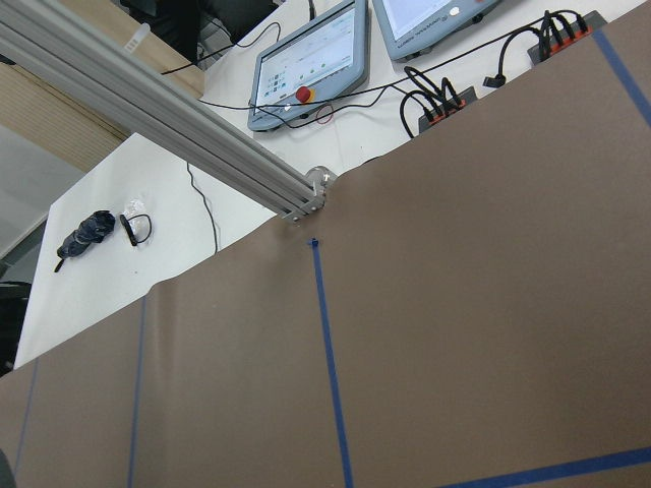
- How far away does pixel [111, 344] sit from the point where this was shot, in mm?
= 891
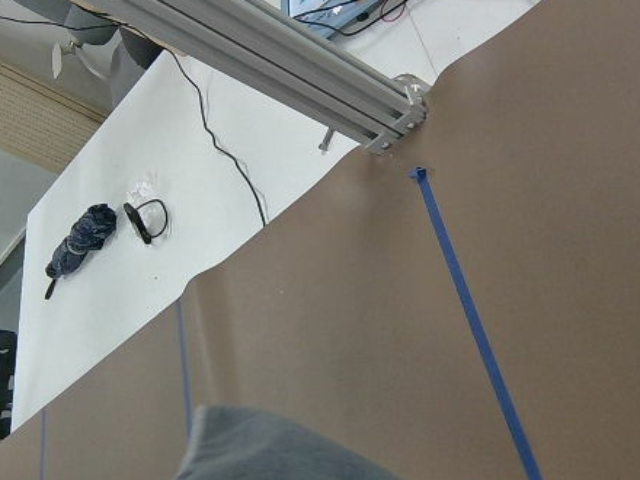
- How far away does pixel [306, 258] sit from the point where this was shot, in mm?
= 729
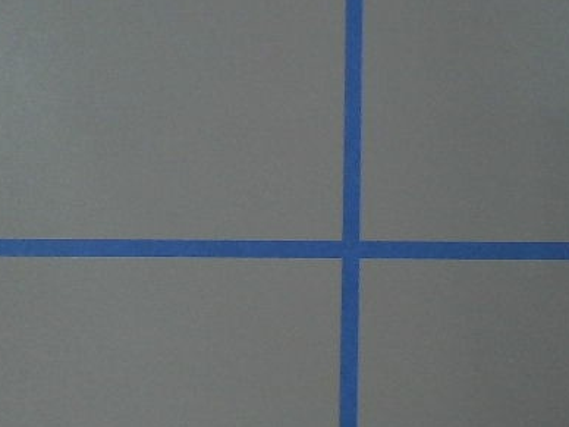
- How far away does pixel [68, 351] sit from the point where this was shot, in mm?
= 385
